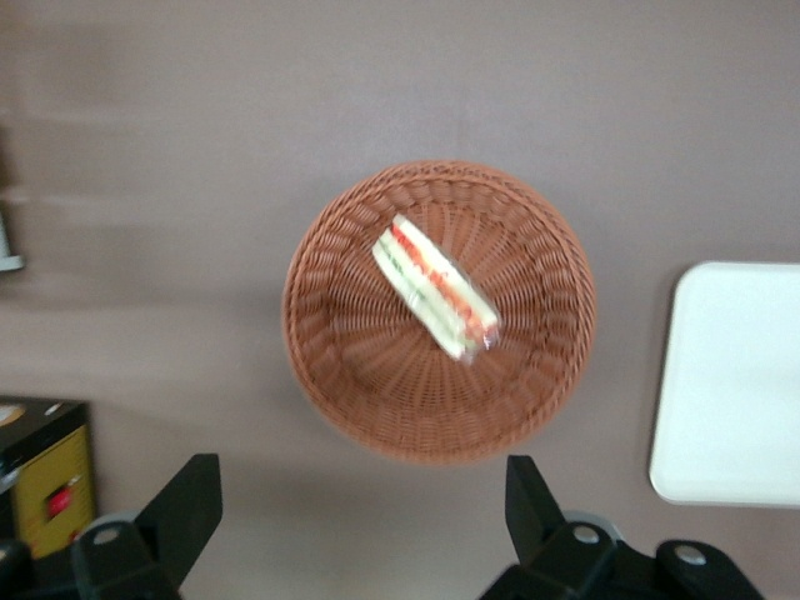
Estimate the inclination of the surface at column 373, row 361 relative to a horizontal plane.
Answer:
approx. 2°
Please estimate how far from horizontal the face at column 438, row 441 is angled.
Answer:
approx. 53°
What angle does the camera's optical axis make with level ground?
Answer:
approx. 79°
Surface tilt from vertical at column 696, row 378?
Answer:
approx. 89°
